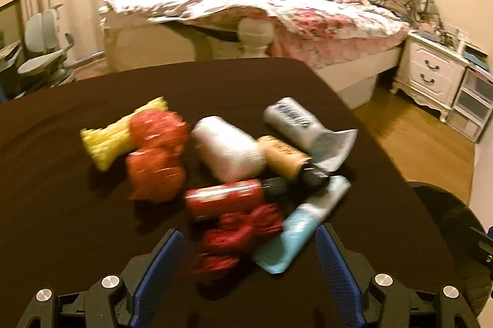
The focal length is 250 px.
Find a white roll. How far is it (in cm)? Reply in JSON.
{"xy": [230, 153], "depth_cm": 17.4}
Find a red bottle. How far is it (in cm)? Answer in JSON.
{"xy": [205, 204], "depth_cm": 15.5}
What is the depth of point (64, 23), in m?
1.663
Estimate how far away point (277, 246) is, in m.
0.151
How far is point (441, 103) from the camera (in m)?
1.418
